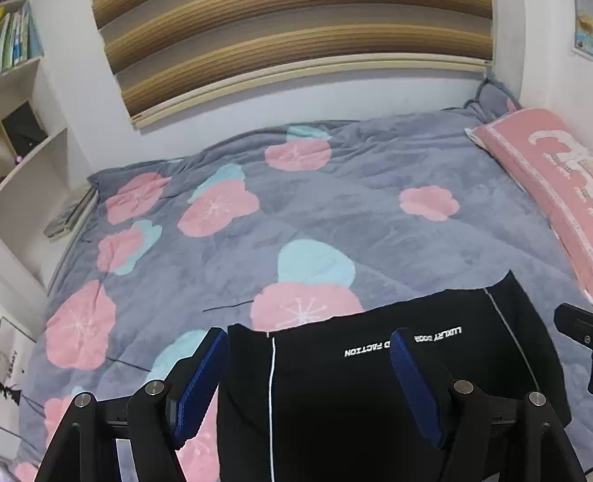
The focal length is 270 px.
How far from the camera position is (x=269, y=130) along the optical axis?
945 mm

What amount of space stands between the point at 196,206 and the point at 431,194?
671mm

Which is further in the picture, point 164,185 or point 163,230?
point 164,185

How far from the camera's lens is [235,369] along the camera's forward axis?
1.351 ft

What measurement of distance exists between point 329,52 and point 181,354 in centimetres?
93.9

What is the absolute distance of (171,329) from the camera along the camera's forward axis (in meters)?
0.509

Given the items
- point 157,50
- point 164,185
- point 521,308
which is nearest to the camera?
point 521,308

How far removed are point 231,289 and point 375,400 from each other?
363 mm

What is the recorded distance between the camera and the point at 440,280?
47.6cm

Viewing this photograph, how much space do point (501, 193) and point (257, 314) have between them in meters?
0.718

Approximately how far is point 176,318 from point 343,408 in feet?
1.252

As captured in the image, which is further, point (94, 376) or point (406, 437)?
point (94, 376)

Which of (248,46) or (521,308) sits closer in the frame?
(521,308)

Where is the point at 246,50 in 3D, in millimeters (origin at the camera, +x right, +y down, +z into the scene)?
(-170, -618, 716)

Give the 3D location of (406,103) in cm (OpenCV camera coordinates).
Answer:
(41.5, -53.9, 89.9)

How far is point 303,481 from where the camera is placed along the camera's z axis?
0.882 ft

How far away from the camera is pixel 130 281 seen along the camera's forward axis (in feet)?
2.055

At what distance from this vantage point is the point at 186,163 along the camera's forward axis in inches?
37.60

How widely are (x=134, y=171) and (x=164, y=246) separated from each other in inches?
19.69

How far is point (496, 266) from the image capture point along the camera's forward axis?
0.469 m

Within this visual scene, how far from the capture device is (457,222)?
0.573 m

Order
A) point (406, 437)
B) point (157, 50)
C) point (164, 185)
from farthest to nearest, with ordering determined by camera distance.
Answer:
point (164, 185) → point (157, 50) → point (406, 437)

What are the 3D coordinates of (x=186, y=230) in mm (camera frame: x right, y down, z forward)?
(-308, -32, 721)
